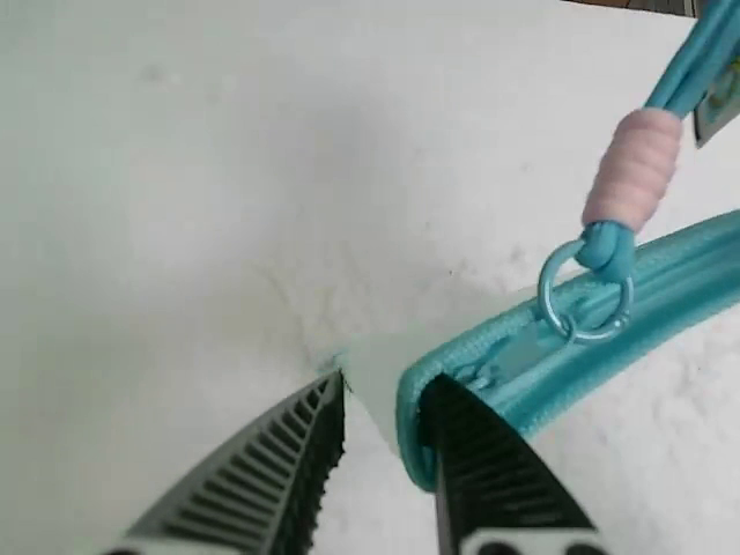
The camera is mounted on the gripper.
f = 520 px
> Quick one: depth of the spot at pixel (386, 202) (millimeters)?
Maybe 343 mm.
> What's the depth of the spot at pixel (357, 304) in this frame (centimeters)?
Around 31.6 cm.
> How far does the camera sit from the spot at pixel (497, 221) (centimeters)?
It's roughly 33.8 cm from the lens.
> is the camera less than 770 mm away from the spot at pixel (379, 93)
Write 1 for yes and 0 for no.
1
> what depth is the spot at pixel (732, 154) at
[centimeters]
Maybe 35.5 cm.
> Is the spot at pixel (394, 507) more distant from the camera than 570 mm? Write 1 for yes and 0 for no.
0
